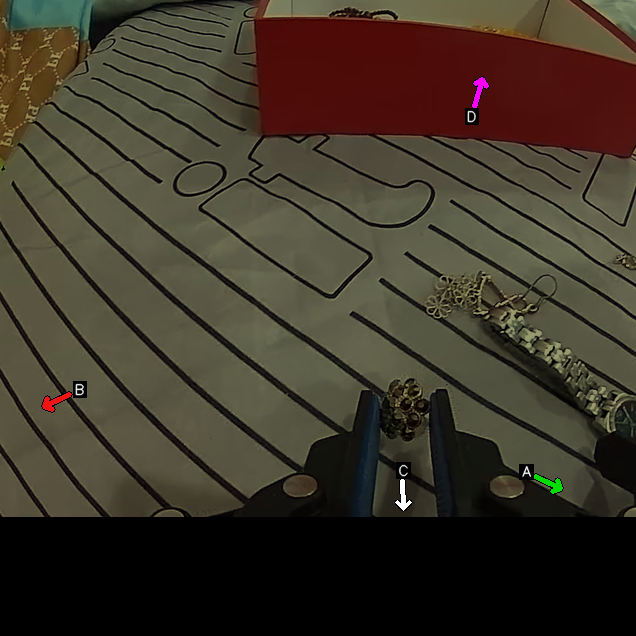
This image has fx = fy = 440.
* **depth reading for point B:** 0.134 meters
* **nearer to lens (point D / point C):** point C
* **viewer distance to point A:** 0.113 meters
